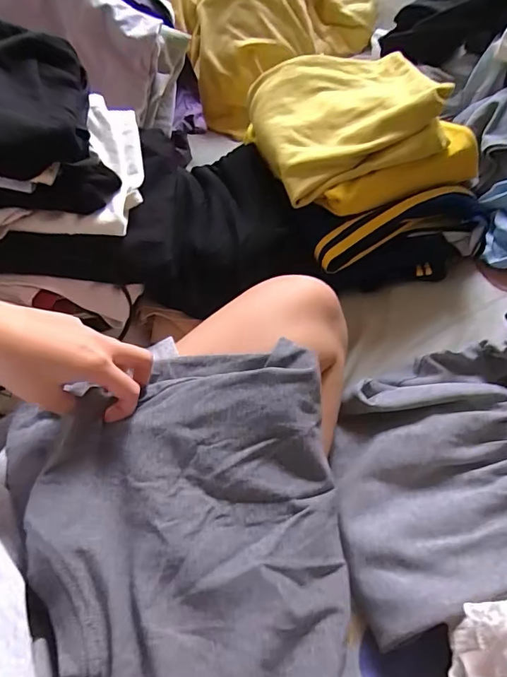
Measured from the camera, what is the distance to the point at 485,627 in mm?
319

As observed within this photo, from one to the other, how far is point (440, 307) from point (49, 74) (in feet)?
1.568

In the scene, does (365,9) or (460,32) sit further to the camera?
(365,9)

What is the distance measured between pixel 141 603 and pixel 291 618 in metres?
0.100

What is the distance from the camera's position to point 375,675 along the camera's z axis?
37.5 cm

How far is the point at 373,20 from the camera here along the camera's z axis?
0.784m

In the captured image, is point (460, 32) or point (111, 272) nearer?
point (111, 272)

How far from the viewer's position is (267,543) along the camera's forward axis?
12.62 inches

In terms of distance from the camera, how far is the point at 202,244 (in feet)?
1.646

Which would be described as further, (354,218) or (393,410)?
(354,218)

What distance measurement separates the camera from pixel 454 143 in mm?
505

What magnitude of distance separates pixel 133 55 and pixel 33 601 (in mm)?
548

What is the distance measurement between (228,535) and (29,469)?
0.540ft

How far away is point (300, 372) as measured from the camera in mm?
355

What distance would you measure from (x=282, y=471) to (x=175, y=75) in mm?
503

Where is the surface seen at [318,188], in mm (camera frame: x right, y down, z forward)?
(70, -163, 487)

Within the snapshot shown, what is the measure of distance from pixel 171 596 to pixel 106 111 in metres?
0.463

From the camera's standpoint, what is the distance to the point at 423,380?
18.57 inches

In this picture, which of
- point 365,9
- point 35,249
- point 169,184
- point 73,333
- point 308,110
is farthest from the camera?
point 365,9

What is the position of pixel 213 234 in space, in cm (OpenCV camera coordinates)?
(-4.5, -11.7, 50.5)

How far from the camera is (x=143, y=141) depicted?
0.487 meters

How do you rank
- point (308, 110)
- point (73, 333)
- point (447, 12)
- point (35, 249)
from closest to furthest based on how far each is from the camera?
point (73, 333) → point (35, 249) → point (308, 110) → point (447, 12)

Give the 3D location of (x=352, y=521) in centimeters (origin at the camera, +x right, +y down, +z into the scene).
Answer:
(9.2, 16.8, 41.4)
